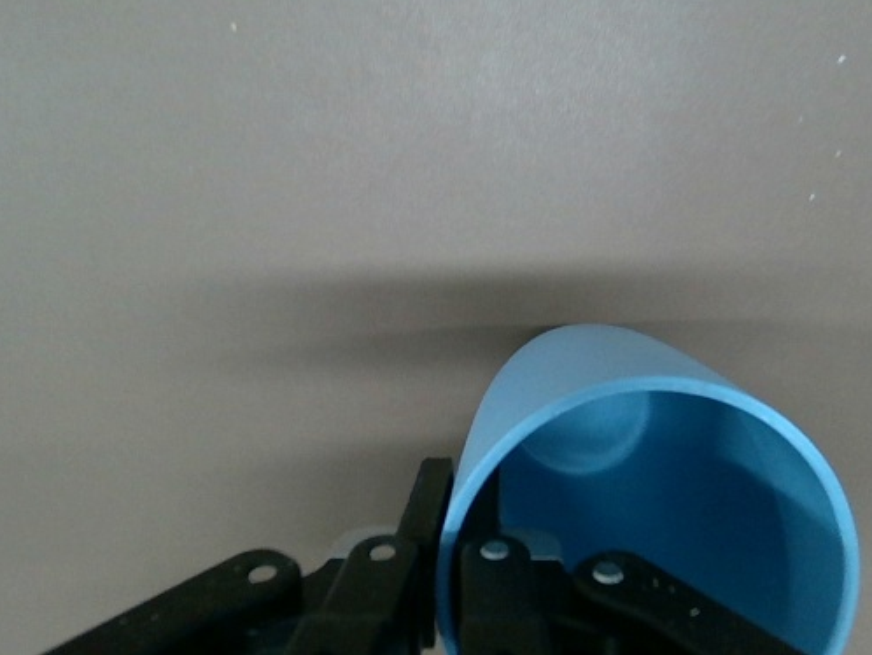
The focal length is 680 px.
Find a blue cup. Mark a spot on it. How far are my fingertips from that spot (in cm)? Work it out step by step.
Where the fingertips would meet: at (456, 500), depth ≈ 16.4 cm
Blue cup: at (624, 447), depth ≈ 21.5 cm
Forward = object depth - fingertip depth = 21.5 - 16.4 = 5.1 cm
Right of the fingertips ≈ 5.0 cm
Down from the fingertips ≈ 0.2 cm
Total distance = sqrt(forward^2 + right^2 + down^2) = sqrt(5.1^2 + 5.0^2 + 0.2^2) = 7.1 cm
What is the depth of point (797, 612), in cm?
14.2
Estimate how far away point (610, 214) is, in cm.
21.1
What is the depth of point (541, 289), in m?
0.215
